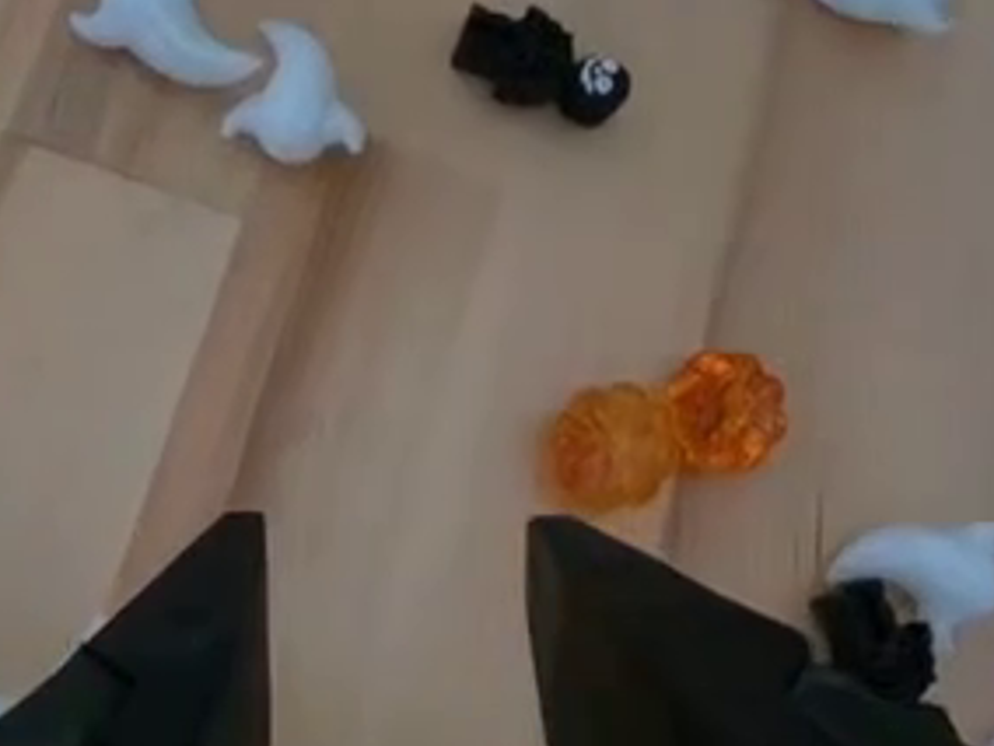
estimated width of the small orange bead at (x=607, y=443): 0.024 m
